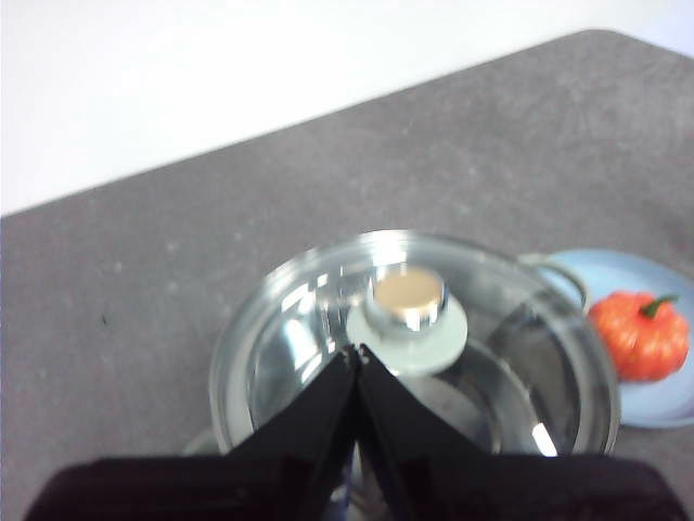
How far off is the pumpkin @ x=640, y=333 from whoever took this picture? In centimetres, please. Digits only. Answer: 40.8
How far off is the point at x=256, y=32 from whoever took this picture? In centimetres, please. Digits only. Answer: 70.4
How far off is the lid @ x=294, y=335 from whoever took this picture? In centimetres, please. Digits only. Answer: 36.1
